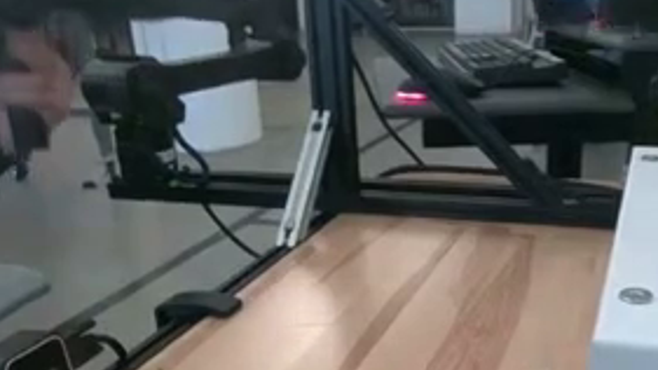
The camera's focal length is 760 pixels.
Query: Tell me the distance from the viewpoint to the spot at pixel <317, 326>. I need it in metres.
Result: It's roughly 0.573 metres from the lens.
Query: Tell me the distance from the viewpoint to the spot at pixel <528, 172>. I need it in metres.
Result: It's roughly 0.761 metres from the lens.
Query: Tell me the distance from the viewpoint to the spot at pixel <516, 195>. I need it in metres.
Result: It's roughly 0.803 metres from the lens.
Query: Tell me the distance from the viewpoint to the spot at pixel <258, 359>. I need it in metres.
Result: It's roughly 0.530 metres from the lens.
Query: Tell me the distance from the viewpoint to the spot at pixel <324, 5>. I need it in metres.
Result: It's roughly 0.792 metres from the lens.
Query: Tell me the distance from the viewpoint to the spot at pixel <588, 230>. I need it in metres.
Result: It's roughly 0.734 metres from the lens.
